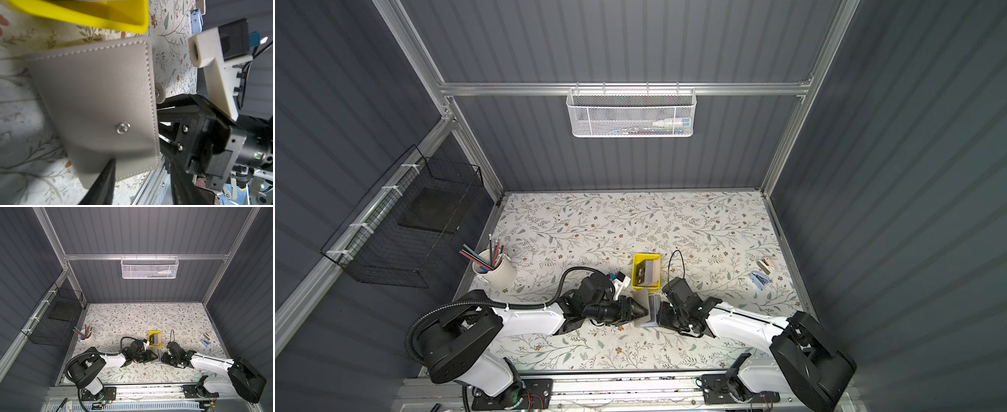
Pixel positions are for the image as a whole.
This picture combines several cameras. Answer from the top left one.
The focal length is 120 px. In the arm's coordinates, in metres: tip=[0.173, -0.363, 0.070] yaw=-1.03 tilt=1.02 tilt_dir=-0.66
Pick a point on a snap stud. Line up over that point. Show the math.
Snap stud: pixel (122, 127)
Going straight down, the gripper lands at: (134, 163)
Error right in the image ≈ -0.010 m
Error up in the image ≈ 0.030 m
Image right, in the arm's axes = (cos(yaw), sin(yaw)) = (cos(-1.03), sin(-1.03)) = (0.515, -0.857)
Image up, in the arm's axes = (-sin(yaw), cos(yaw)) = (0.857, 0.515)
Move = error right * image right + error up * image up = -0.010 * (0.515, -0.857) + 0.030 * (0.857, 0.515) = (0.021, 0.024) m
Target = tip + move = (0.173, -0.363) + (0.021, 0.024) = (0.194, -0.339) m
Length of the move = sqrt(0.021^2 + 0.024^2) = 0.032 m
Lined up before moving (within 0.02 m)? 0.032 >= 0.02, so no
